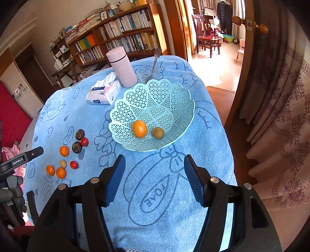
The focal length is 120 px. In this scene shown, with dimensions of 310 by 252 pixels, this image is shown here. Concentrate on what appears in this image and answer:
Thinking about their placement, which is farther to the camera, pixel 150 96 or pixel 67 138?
pixel 67 138

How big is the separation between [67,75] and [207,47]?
11.369ft

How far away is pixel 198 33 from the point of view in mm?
1828

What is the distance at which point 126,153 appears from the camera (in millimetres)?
290

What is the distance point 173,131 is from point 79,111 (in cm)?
40.0

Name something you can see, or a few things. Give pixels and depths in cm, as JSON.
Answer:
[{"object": "light green lattice basket", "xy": [174, 95], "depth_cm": 31.7}, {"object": "small tan fruit", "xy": [158, 133], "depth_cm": 27.4}, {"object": "orange fruit", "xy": [139, 129], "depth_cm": 28.3}]

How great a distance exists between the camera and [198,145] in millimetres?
242

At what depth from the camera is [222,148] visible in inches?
8.43

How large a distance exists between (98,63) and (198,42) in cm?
210.1

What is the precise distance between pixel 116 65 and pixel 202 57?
2.321 metres

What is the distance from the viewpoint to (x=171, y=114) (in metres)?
0.318

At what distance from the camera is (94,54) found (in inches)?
55.83

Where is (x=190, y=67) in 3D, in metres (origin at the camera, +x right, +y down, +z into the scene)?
(0.163, -0.261, 0.456)

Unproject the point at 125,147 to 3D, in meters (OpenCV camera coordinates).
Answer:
(-0.060, 0.043, 0.243)

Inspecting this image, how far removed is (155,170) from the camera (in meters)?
0.251

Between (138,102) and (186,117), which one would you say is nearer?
(186,117)

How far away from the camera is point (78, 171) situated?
0.290 metres

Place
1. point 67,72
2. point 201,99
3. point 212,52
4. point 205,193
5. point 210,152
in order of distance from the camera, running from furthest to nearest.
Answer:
point 67,72 → point 212,52 → point 201,99 → point 210,152 → point 205,193
